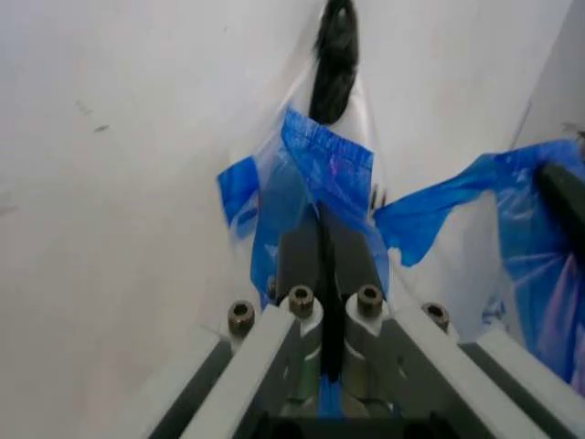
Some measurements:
> Estimate the real-world distance between point 418,36 and point 565,19.
Around 392mm, point to point.
> depth check: point 418,36 beyond point 183,97? (Y/N)
Y
> Point 403,20 — depth?
It's 426mm away.
> What is the depth value of point 565,19?
I'd say 589mm.
> From point 409,392, how far is point 308,85?
325mm
> how far away is point 409,392 from the camera in this shot
69mm, roughly.
> What's the additional depth of point 308,85 compared with point 362,366?
273mm, approximately.
